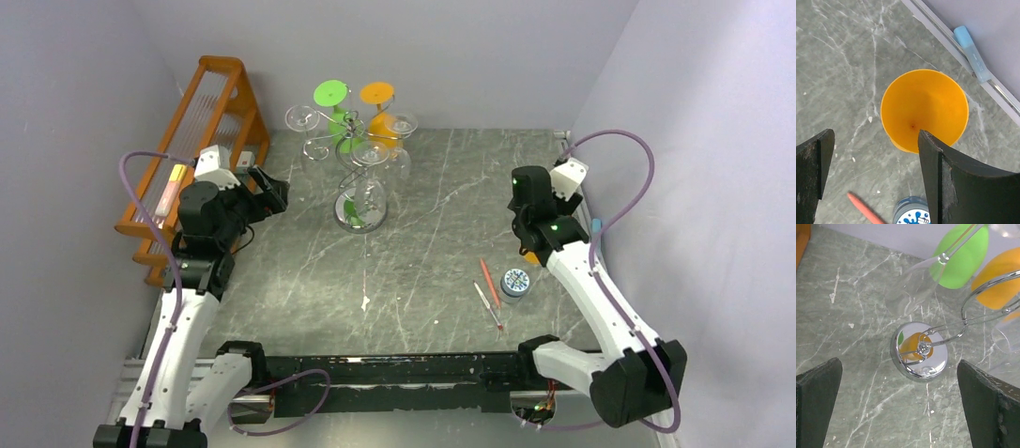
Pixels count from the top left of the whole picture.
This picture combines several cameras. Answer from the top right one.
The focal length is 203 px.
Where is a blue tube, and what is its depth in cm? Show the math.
Location: (971, 54)
Edge pixels: (957, 27), (987, 81)
Size in the image = sqrt((987 - 957)**2 + (81 - 27)**2) = 62 px
Real size ~ 11.9 cm
Distance from the camera = focal length * real size / size in the image = 203 * 11.9 / 62 = 39.0 cm
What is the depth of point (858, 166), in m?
0.343
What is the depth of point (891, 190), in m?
0.332
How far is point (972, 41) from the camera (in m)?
0.384
